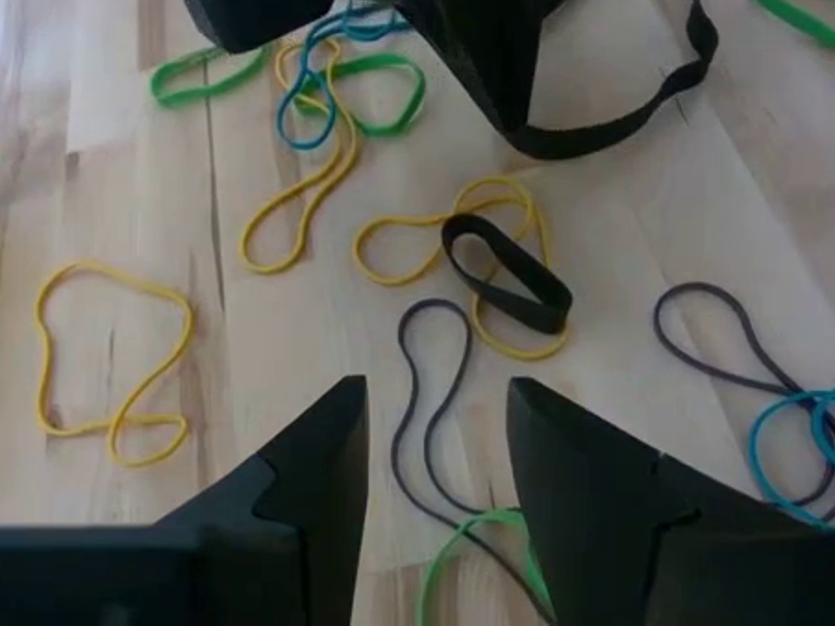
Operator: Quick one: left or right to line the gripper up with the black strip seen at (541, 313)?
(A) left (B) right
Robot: B
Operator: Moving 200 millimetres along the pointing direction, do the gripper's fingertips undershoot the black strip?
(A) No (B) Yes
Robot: A
